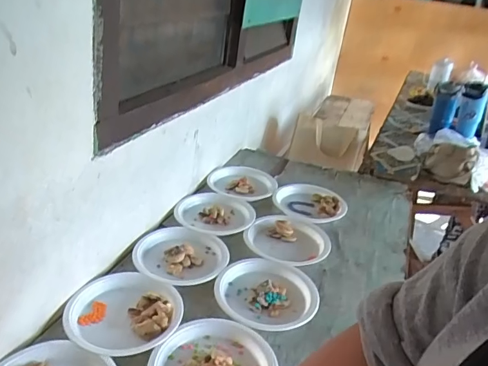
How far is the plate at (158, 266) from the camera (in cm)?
95.2
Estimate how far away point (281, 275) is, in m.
0.860
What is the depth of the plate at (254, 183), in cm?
130.5
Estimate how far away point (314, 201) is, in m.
1.230
